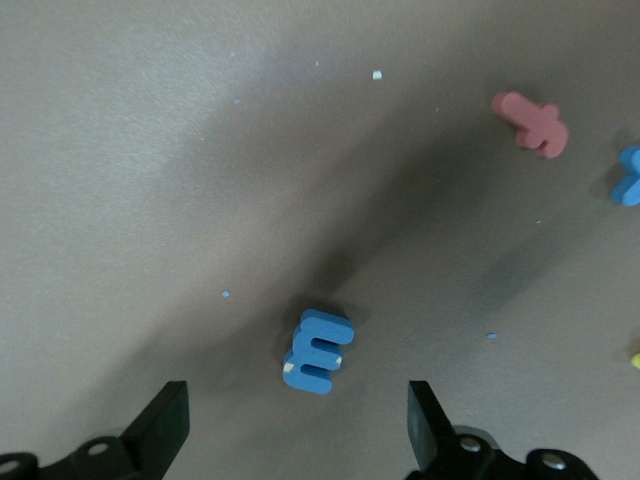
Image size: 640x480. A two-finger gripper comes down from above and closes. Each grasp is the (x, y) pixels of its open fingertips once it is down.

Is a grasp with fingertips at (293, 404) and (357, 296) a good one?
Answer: Yes

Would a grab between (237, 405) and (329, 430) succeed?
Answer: No

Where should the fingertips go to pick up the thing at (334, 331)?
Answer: [[265, 334], [362, 363]]

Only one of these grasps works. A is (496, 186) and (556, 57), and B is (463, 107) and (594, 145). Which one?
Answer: A

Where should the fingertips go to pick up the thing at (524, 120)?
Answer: [[499, 198], [566, 50]]

